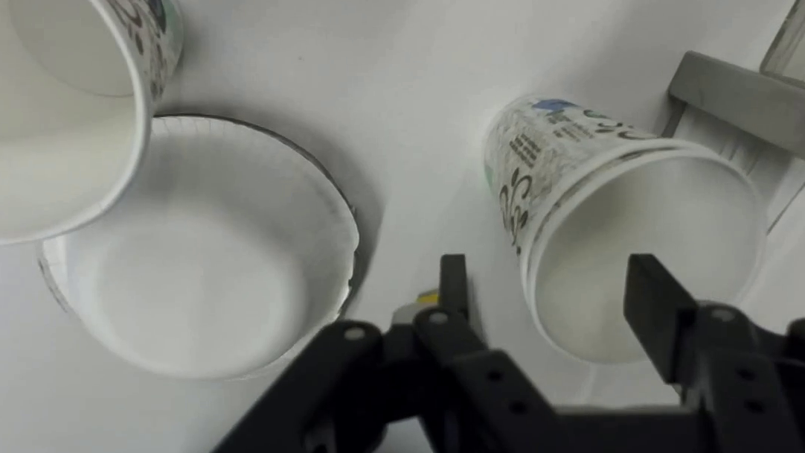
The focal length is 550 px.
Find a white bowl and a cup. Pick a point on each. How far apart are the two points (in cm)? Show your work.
White bowl: pixel (201, 279), depth ≈ 24.2 cm
Cup: pixel (79, 31), depth ≈ 22.6 cm
Offset across the image ≈ 11.3 cm
Depth offset = 24.2 - 22.6 = 1.6 cm
Distance = sqrt(offset across the image^2 + depth offset^2) = sqrt(11.3^2 + 1.6^2) = 11.4 cm
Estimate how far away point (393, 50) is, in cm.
25.9
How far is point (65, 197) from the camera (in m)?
0.16
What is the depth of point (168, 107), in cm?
24.8
